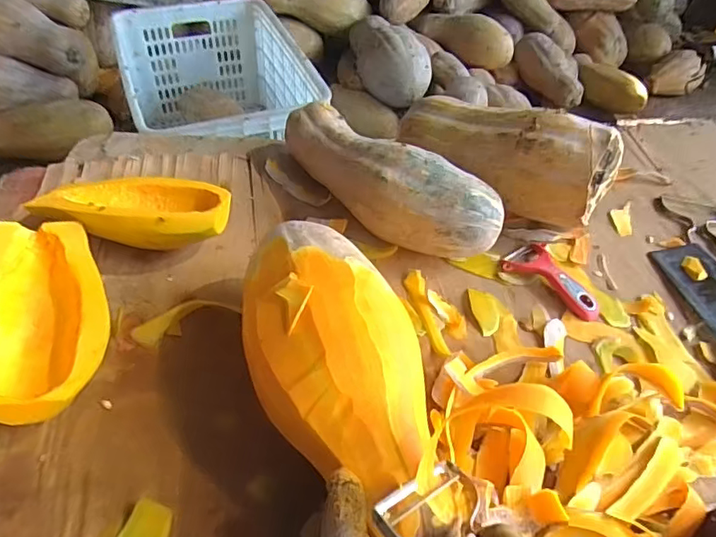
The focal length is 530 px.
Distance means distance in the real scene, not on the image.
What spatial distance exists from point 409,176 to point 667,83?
1.36 meters

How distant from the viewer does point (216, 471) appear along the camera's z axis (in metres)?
0.47

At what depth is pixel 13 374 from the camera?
18.43 inches

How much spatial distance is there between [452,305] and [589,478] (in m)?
0.23

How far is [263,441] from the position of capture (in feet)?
1.62

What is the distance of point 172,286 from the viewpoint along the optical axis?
600 mm

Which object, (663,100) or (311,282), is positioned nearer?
(311,282)

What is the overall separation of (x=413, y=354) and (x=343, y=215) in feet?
0.98

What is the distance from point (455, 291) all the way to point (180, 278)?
32.7 centimetres

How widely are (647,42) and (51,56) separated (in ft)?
5.62

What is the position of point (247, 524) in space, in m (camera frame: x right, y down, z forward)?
(-0.094, 0.217, 0.445)

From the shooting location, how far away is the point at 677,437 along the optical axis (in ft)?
1.72

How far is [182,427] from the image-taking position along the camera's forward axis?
49.5 cm

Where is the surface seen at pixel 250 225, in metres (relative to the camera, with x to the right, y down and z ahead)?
(-0.140, -0.056, 0.683)

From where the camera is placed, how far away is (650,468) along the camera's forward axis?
0.49 metres

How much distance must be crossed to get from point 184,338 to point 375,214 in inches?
10.10

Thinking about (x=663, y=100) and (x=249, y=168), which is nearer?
(x=249, y=168)

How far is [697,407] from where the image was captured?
555 mm

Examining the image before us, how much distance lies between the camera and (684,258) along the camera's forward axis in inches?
27.14

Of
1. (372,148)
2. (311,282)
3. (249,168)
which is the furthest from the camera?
(249,168)

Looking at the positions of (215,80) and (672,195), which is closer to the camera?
(672,195)

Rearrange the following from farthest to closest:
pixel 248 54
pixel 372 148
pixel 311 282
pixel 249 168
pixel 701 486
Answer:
pixel 248 54 → pixel 249 168 → pixel 372 148 → pixel 701 486 → pixel 311 282

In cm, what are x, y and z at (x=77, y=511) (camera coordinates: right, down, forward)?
(-23.3, 20.2, 43.6)
